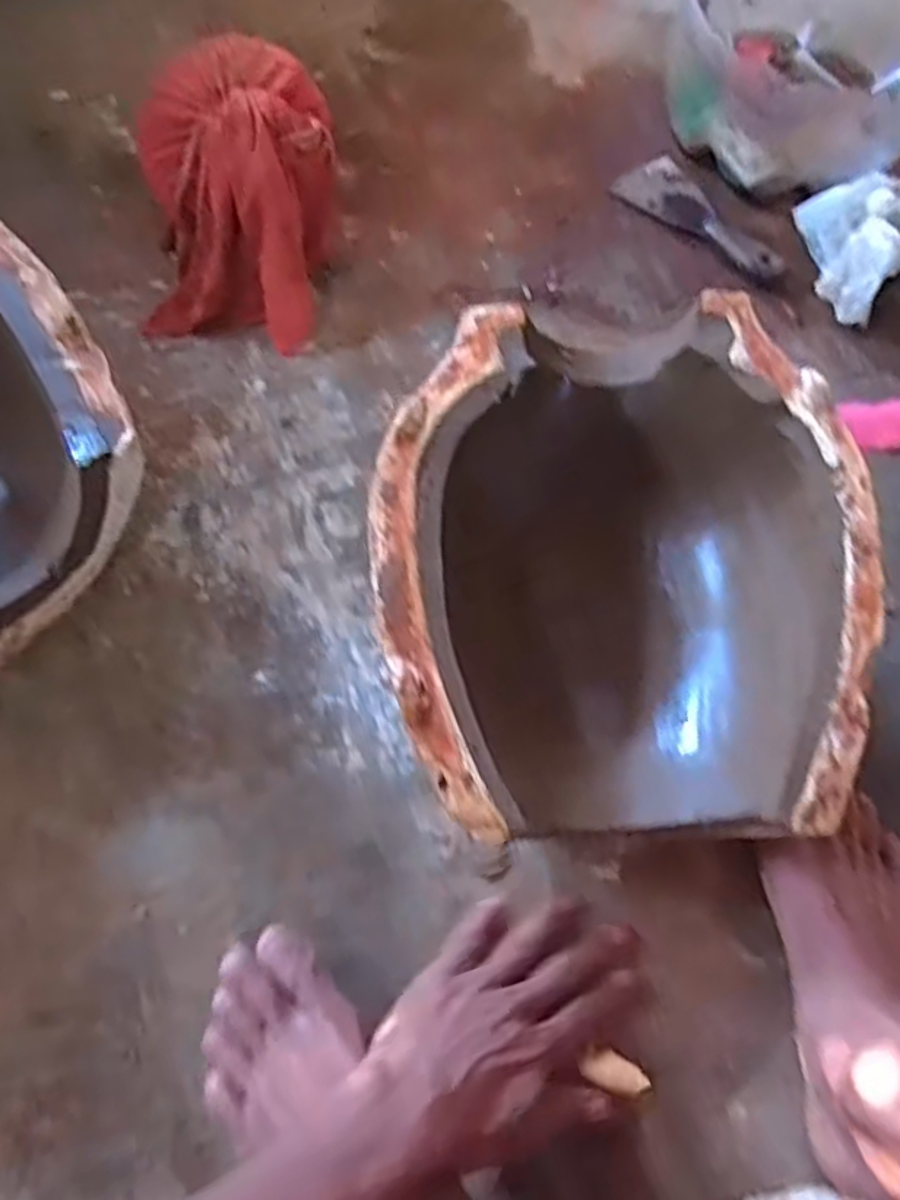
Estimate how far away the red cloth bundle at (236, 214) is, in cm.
69.9
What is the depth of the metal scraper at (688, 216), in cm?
77.2
